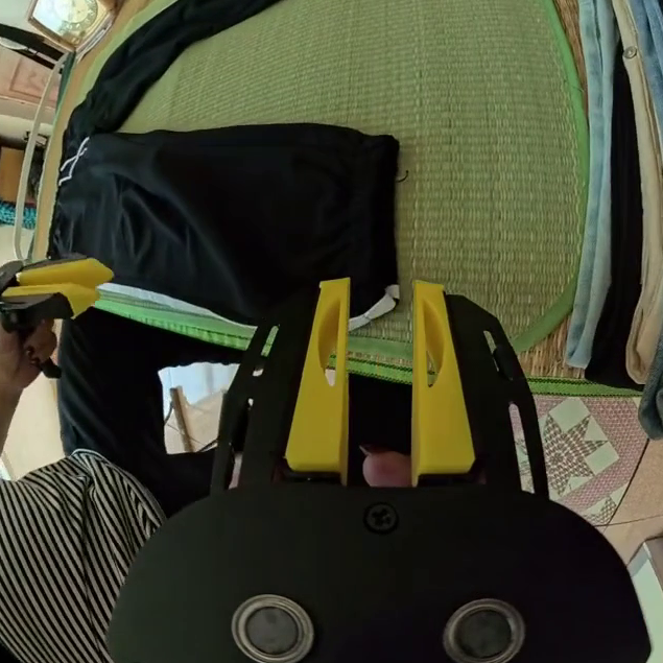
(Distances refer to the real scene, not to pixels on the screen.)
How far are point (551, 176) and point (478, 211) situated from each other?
6.2cm

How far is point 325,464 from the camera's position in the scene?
6.5cm

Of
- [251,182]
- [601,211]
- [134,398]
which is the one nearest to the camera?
[601,211]

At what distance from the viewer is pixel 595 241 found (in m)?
0.13

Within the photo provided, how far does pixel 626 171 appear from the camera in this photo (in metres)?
0.10

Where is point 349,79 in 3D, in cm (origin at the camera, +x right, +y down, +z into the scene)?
(0.6, -21.3, 19.3)

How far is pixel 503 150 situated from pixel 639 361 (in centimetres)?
16.5

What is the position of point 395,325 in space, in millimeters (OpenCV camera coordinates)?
(46, -4, 210)

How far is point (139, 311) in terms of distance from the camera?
363 millimetres

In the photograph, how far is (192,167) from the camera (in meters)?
0.27

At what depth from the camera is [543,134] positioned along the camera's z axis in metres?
0.14

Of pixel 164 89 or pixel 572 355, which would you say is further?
pixel 164 89

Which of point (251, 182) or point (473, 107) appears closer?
point (473, 107)

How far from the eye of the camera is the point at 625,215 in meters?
0.10

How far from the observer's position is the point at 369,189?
19.5cm

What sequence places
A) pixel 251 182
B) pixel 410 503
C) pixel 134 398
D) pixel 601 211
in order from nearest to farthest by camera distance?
pixel 410 503 < pixel 601 211 < pixel 251 182 < pixel 134 398

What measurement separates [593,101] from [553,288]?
151 millimetres

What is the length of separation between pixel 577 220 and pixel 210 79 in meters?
0.42

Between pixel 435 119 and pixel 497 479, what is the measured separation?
0.23 metres

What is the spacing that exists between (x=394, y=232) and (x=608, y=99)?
0.19m

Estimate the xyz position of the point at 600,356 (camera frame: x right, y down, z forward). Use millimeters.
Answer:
(156, 21, 126)

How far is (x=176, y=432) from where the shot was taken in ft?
4.32

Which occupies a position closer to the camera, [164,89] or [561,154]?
[561,154]
